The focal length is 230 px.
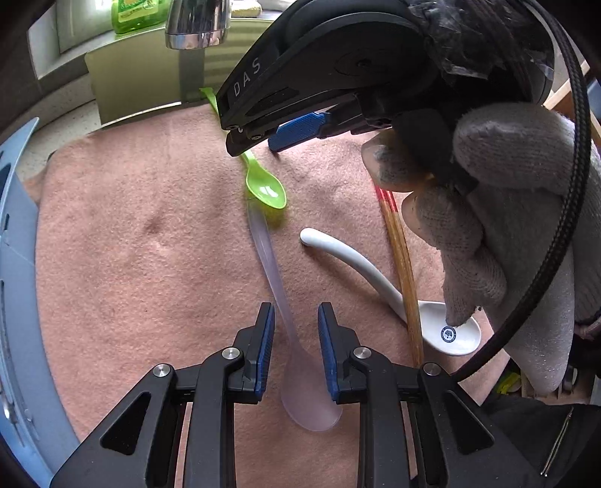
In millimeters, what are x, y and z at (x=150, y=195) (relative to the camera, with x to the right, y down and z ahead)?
(-103, -38, 138)

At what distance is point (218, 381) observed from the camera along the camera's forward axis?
2.44 inches

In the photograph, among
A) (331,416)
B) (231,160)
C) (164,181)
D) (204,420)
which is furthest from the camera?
(231,160)

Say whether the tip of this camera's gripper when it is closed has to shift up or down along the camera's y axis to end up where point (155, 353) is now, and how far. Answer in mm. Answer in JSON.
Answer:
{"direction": "down", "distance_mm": 26}

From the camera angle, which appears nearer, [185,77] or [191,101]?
[185,77]

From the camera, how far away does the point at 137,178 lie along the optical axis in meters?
0.140

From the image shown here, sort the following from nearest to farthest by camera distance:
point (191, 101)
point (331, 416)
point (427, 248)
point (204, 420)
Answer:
point (204, 420) → point (331, 416) → point (427, 248) → point (191, 101)

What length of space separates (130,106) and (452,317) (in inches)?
13.75

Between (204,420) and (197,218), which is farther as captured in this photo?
(197,218)

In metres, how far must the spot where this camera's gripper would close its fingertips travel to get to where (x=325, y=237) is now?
0.050

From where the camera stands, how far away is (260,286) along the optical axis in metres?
0.139

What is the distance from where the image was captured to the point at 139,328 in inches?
4.32

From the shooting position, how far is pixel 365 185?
0.193 m

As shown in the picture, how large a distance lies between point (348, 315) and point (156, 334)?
0.122 metres

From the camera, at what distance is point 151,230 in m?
0.131

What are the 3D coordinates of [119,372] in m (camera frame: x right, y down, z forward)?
(-0.109, 0.076, 0.096)

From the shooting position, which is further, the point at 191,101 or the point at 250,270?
the point at 191,101

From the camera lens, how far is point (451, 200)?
0.213ft

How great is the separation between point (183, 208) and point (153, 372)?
0.363 ft

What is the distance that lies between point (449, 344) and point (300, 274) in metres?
0.133

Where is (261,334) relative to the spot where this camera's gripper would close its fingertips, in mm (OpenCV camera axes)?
(-14, 1, -39)

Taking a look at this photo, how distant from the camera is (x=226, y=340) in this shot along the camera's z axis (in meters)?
0.122

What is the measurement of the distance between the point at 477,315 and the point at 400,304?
122 mm

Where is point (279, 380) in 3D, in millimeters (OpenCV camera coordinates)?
(-10, 78, 121)

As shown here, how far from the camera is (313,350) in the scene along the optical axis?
133 mm

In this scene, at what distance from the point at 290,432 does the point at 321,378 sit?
0.042 m

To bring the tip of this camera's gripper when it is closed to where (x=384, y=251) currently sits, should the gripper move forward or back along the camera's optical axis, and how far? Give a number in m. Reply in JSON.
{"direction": "forward", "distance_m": 0.043}
